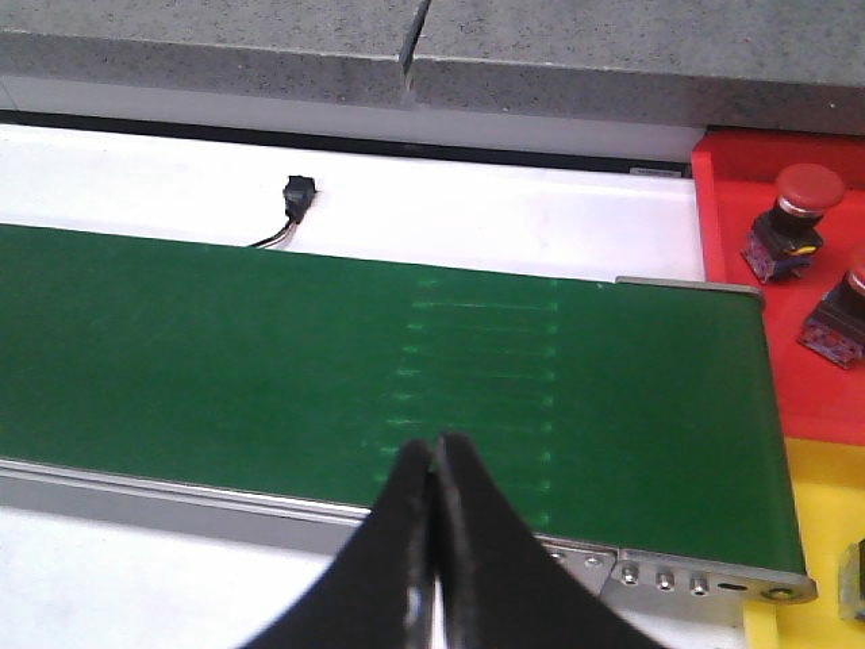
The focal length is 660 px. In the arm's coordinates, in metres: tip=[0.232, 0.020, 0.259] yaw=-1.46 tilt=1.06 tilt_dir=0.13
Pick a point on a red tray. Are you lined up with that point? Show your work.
Red tray: at (735, 319)
Where the gripper would land if lowered vertically: below the image
Error right in the image: about 0.150 m
Error up in the image: about 0.171 m
Image right, in the arm's axes = (cos(yaw), sin(yaw)) = (cos(-1.46), sin(-1.46)) = (0.111, -0.994)
Image up, in the arm's axes = (-sin(yaw), cos(yaw)) = (0.994, 0.111)
Move = error right * image right + error up * image up = 0.150 * (0.111, -0.994) + 0.171 * (0.994, 0.111) = (0.187, -0.130) m
New position = tip + move = (0.232, 0.020) + (0.187, -0.130) = (0.419, -0.110) m
Length of the move = sqrt(0.187^2 + (-0.130)^2) = 0.228 m
Lined up (within 0.02 m)? 0.228 >= 0.02, so no
